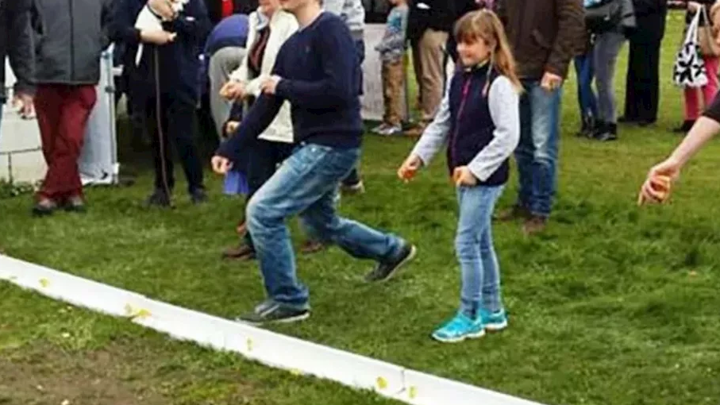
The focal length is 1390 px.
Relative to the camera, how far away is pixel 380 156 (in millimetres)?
11846

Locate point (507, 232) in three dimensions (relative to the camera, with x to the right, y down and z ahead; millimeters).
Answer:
(905, 182, 8480)

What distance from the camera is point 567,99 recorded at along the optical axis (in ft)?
53.9

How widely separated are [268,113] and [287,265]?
73 centimetres

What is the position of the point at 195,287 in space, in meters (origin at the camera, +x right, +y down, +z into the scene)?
(-0.88, 0.46, 7.48)

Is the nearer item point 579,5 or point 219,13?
point 579,5

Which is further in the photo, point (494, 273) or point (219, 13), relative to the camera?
point (219, 13)

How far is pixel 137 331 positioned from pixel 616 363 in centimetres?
224

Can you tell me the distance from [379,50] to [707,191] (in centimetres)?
410

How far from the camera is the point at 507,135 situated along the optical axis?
602 cm

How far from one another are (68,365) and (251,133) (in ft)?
4.49

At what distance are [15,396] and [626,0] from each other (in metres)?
8.73

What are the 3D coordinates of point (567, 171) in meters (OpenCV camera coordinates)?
(1.65, -0.25, 10.98)

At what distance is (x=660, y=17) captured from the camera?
1366 cm

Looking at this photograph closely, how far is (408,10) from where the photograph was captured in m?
12.8

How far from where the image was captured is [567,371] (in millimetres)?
5789

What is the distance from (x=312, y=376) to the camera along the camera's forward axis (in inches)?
225

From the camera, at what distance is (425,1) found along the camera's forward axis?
41.3 ft

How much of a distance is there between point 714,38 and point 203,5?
5071 mm

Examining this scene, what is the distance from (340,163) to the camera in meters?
6.45

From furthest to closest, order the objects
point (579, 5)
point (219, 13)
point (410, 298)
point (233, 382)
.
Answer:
point (219, 13) > point (579, 5) > point (410, 298) > point (233, 382)

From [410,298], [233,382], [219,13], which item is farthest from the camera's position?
[219,13]
